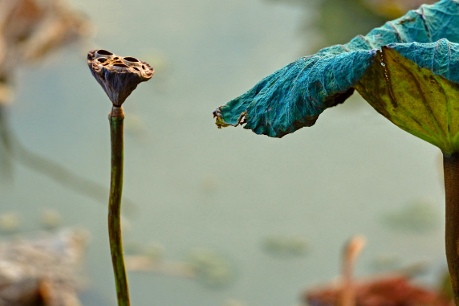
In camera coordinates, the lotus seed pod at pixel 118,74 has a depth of 116.7 cm.
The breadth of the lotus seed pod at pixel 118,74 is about 6.3 cm.
